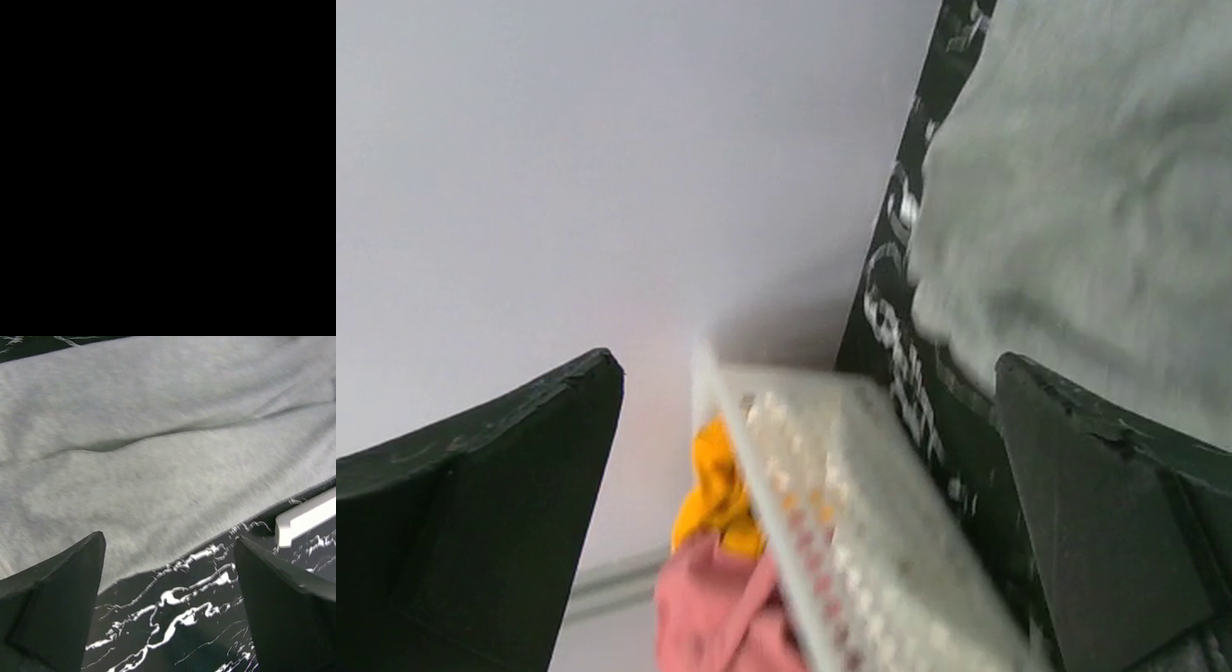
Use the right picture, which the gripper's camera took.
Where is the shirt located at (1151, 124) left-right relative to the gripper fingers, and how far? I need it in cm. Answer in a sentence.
Lining my fingers up with the shirt located at (1151, 124) takes a sideways move of 9.8 cm right.

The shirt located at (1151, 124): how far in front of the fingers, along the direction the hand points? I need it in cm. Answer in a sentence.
Only counting the approach direction, the shirt located at (1151, 124) is forward of the fingertip plane by 7.5 cm.

